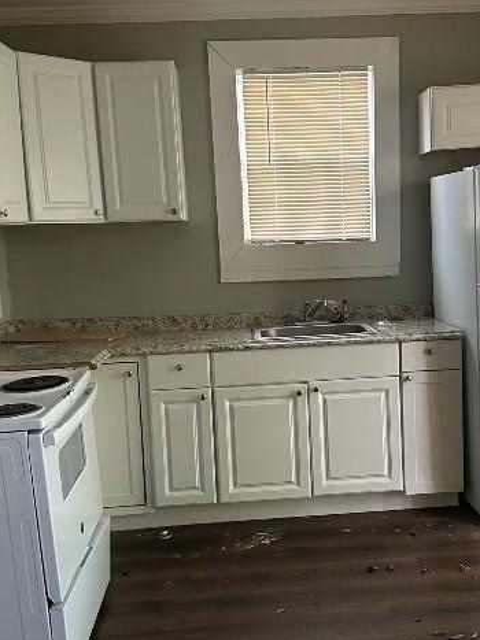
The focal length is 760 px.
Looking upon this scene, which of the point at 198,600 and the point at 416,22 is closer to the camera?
the point at 198,600

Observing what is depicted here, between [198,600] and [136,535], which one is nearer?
[198,600]

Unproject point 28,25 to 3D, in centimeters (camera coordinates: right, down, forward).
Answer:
(-103, -144, 379)

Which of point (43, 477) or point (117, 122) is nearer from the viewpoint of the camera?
point (43, 477)

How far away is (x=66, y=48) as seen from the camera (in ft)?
12.5

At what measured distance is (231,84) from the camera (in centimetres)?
380

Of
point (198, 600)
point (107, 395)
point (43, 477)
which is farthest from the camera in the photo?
point (107, 395)

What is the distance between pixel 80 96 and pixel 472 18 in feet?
6.53

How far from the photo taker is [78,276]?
3913 millimetres

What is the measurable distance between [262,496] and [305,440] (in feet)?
1.09

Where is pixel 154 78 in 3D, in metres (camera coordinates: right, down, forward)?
(-0.40, -1.12, 3.58)

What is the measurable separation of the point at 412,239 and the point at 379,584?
1831 mm

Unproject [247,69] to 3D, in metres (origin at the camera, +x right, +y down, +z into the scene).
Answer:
(0.04, -1.25, 3.81)

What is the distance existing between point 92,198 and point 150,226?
401 millimetres

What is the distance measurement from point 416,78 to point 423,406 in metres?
1.68

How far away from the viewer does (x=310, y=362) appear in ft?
11.1

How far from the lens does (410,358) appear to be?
134 inches

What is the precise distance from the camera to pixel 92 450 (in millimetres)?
2870

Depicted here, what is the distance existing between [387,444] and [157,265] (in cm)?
147

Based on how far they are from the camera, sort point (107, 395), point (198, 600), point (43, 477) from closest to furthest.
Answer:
point (43, 477) < point (198, 600) < point (107, 395)

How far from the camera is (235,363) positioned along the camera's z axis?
133 inches

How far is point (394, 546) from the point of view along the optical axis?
10.4ft

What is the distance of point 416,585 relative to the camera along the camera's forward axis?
2813mm
